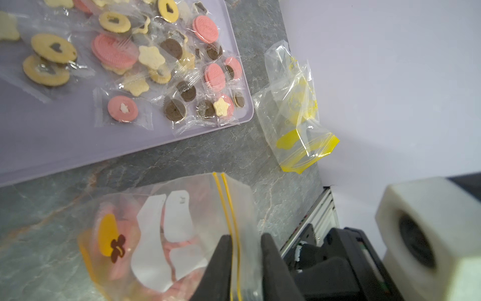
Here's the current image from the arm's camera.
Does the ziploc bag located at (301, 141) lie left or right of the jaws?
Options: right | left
right

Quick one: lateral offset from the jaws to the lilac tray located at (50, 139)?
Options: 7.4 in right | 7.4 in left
7.4 in left

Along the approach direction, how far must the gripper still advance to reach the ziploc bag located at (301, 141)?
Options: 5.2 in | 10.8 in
10.8 in

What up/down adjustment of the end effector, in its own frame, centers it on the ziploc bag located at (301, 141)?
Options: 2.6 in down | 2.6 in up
2.6 in down

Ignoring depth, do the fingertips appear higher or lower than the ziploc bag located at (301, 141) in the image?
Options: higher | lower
lower

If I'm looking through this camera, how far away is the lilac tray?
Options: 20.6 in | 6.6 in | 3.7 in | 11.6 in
6.6 in

